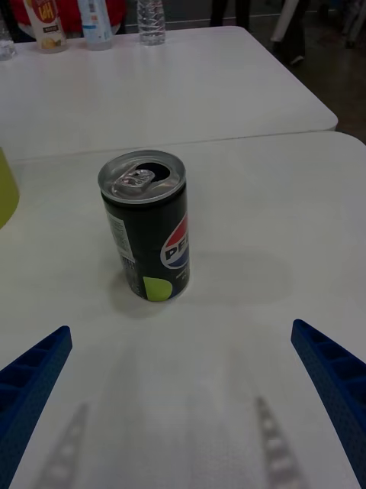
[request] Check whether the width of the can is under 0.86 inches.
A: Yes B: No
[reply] B
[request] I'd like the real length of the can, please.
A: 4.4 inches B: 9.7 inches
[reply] A
